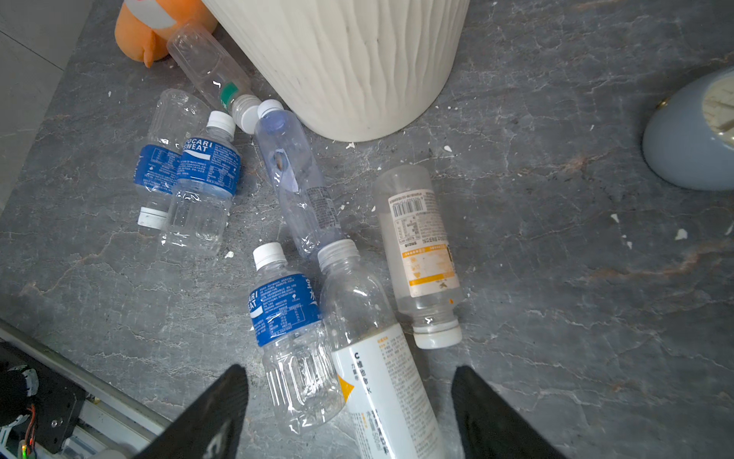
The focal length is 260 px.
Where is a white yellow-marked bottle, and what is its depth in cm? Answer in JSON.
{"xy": [388, 405], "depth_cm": 18.9}
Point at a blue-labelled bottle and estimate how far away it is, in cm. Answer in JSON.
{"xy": [284, 306], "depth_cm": 23.1}
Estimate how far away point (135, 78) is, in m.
0.43
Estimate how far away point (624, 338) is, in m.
0.22
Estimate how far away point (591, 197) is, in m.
0.24
